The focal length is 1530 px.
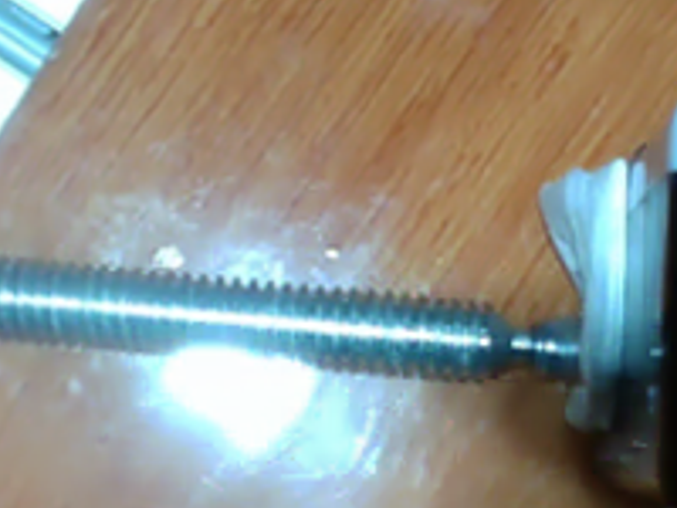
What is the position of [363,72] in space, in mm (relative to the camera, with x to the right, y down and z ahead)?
(5, -34, 293)

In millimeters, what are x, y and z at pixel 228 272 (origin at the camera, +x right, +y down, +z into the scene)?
(-21, 4, 290)

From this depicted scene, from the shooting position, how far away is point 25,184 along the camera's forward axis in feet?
0.96

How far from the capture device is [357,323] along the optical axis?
0.883 ft

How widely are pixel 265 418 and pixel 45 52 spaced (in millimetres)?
81

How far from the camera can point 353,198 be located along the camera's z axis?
0.29 m

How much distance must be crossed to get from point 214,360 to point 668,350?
0.355 feet

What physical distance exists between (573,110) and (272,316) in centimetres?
7.2

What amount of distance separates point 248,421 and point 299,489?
1.6cm

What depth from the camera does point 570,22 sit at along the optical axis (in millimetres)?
293

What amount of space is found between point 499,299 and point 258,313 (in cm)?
4.9

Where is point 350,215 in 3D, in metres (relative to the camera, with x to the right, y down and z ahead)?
(0.002, -0.007, 0.291)

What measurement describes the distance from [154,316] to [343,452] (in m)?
0.05

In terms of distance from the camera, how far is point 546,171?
29.1cm

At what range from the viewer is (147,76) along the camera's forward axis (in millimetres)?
294

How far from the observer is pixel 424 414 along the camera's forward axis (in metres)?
0.29

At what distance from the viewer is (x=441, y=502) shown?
28.6cm

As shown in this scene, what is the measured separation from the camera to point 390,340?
0.883 ft
